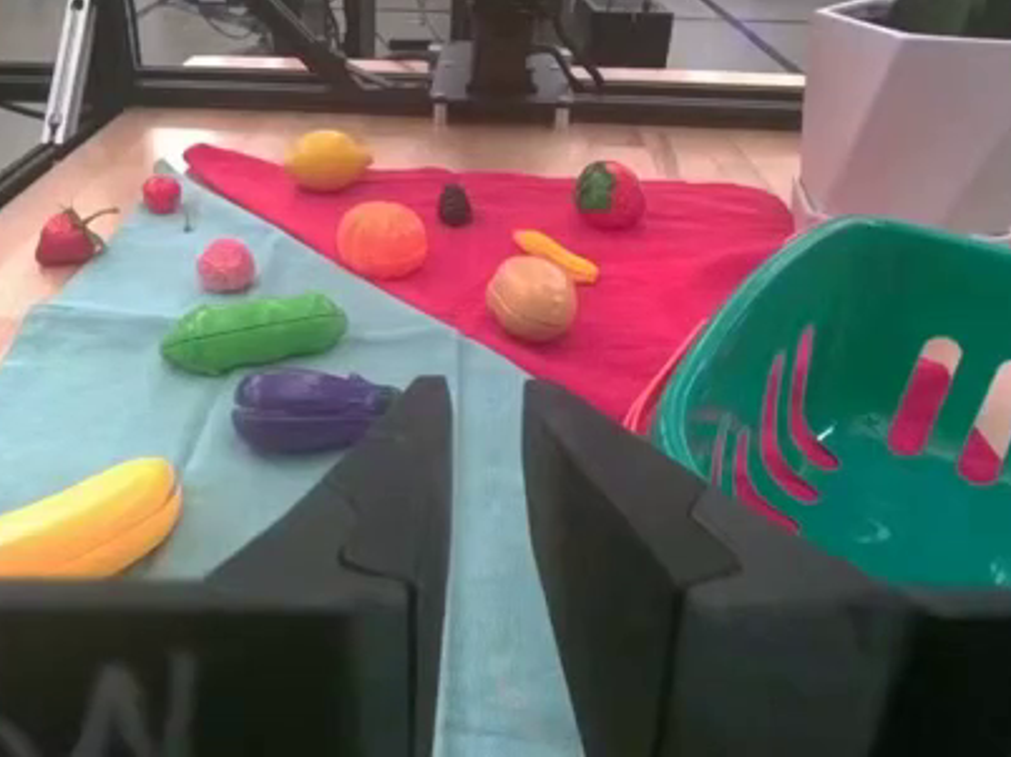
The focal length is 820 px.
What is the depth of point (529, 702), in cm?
24.5
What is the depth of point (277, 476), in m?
0.331
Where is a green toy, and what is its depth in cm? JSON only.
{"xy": [245, 333], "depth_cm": 38.8}
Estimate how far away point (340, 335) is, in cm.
40.7
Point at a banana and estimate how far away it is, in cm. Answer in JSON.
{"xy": [84, 531], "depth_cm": 27.0}
